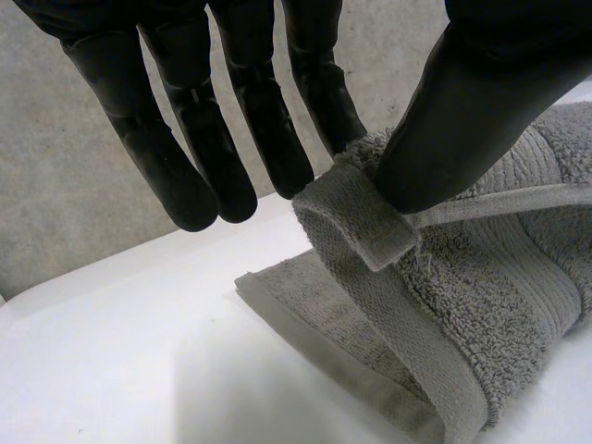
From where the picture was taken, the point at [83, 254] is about 62.7 cm away.
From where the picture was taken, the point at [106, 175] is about 60.8 cm away.
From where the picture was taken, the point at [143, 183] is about 63.0 cm away.
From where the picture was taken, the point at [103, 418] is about 24.0 cm away.
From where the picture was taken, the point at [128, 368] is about 28.7 cm away.
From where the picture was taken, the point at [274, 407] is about 20.6 cm away.
